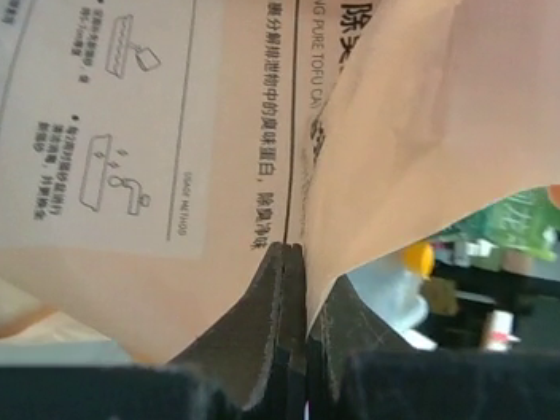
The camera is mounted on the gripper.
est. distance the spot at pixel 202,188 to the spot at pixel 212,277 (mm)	25
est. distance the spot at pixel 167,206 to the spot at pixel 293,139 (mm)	40
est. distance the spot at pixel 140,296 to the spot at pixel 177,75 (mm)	64
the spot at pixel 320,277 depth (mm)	112
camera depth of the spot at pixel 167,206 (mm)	179
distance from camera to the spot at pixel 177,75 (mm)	183
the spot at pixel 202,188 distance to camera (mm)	178
